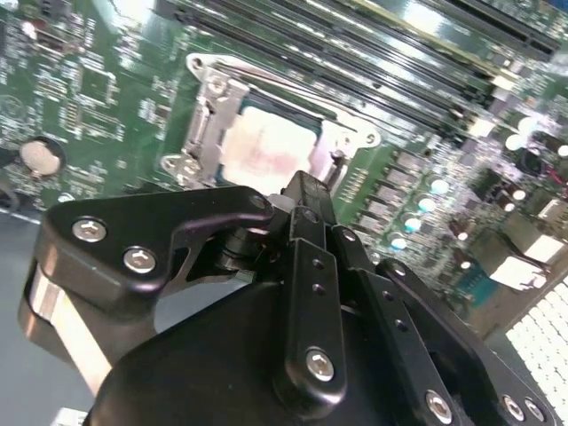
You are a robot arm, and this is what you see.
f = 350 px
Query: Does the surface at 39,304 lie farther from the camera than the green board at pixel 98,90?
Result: No
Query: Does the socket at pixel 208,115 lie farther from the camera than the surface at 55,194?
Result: No
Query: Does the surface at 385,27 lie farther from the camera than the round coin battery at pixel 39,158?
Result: No
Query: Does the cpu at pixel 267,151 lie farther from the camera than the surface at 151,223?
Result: Yes
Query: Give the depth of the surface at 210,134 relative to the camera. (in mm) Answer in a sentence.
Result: The distance from the camera to the surface at 210,134 is 181 mm.
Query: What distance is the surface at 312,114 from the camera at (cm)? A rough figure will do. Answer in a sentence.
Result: The z-distance from the camera to the surface at 312,114 is 18 cm.
